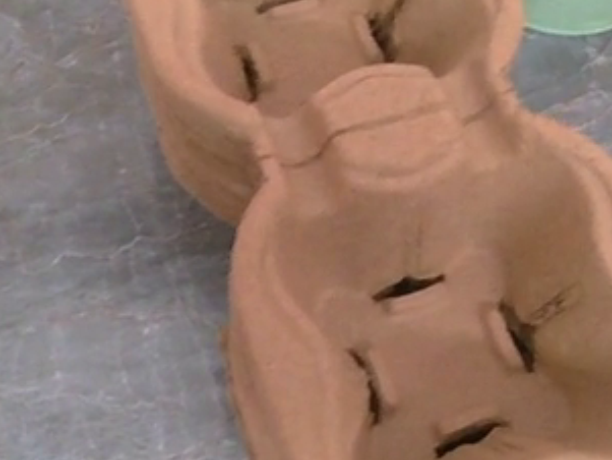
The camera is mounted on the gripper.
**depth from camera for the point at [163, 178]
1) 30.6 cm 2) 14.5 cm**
1) 30.6 cm

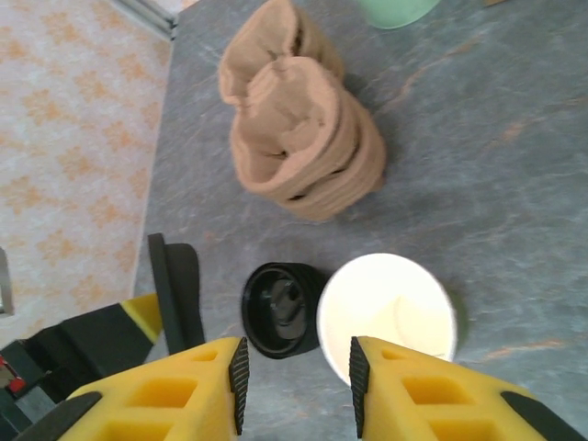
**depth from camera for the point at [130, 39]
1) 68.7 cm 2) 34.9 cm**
1) 68.7 cm

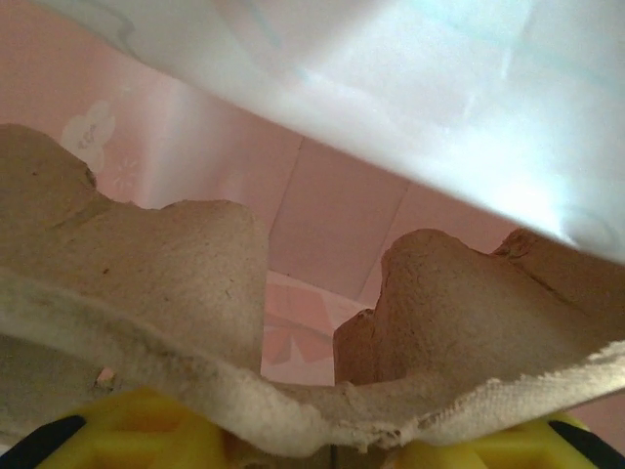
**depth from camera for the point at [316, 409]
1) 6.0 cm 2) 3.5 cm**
1) 6.0 cm

